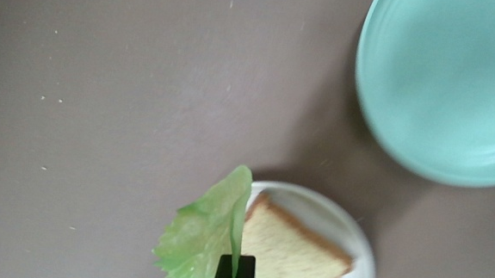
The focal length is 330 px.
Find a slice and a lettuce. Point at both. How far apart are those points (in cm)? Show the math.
Slice: pixel (298, 262), depth ≈ 32.5 cm
Lettuce: pixel (206, 228), depth ≈ 14.7 cm
Offset across the image ≈ 9.5 cm
Depth offset = 32.5 - 14.7 = 17.8 cm
Total distance = sqrt(offset across the image^2 + depth offset^2) = sqrt(9.5^2 + 17.8^2) = 20.2 cm
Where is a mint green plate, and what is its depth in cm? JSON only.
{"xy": [445, 56], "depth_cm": 25.8}
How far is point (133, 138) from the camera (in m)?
0.332
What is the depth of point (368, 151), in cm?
29.9
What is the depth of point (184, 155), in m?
0.329
